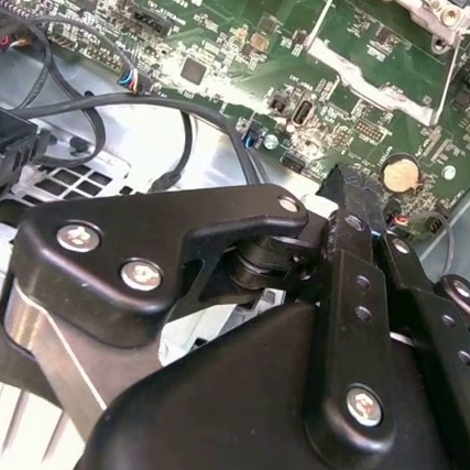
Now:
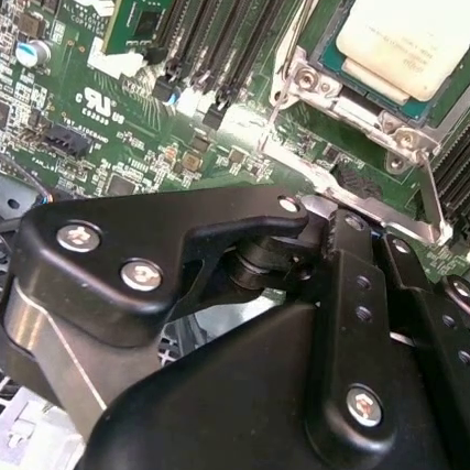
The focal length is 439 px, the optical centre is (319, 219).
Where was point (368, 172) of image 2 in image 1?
[414, 53]
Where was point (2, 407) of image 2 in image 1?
hidden
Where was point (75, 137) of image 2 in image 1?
[156, 19]
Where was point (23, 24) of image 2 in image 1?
out of view
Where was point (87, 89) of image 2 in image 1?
out of view
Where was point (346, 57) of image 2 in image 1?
out of view
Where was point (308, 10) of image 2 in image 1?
out of view
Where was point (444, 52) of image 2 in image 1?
out of view
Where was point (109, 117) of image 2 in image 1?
out of view
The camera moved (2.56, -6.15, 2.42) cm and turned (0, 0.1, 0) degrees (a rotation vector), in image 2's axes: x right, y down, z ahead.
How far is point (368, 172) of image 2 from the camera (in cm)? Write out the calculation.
In image 1: (414, 53)
Lens distortion: small
Corrected for the turn = (414, 53) rotated by (0, -0.1, 0) degrees = (413, 53)
Disparity in y = 53 - 172 = -119 px
Pixels from centre = 53 - 219 = -166 px
Depth = (focal length * move down - pixels from centre * move ahead) / disparity = (439 * (-6.15) - (-166) * 2.42) / (-119) = (-2699.85 - (-401.72)) / (-119) = -2298.13 / (-119) = 19.3 cm
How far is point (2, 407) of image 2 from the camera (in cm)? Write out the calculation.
In image 1: hidden, so can't triangulate
Estimated depth ≈ 18.2 cm
